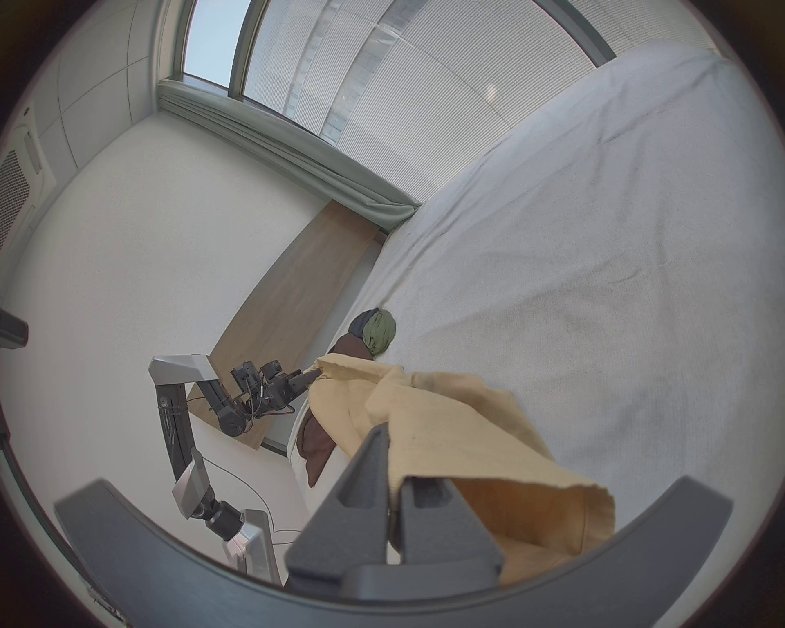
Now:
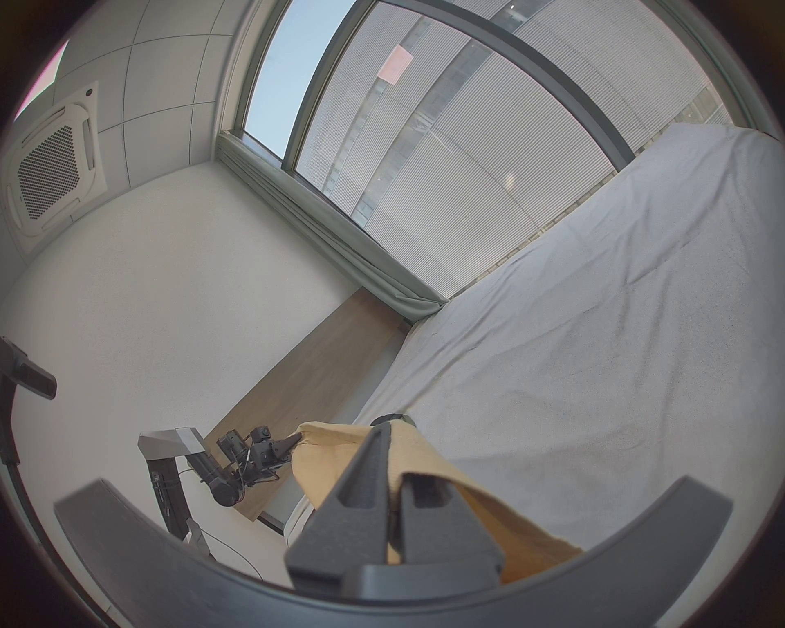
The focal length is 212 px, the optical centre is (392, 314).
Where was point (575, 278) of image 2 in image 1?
[547, 149]
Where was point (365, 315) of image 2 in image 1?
[338, 229]
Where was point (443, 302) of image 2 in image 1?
[418, 205]
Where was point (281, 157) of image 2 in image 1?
[226, 86]
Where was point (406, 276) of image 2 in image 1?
[376, 181]
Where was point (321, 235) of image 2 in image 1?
[280, 154]
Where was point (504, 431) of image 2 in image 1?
[477, 291]
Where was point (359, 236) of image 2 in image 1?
[320, 146]
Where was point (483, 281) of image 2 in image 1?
[457, 177]
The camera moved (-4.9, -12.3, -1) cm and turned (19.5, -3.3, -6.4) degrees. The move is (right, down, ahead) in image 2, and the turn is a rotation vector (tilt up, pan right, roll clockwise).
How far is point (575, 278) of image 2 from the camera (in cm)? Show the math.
Match in image 1: (547, 149)
Lens distortion: too large to triangulate
Depth ≈ 44.9 cm
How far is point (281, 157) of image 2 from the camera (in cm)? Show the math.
Match in image 1: (226, 86)
Lens distortion: too large to triangulate
Depth ≈ 140.8 cm
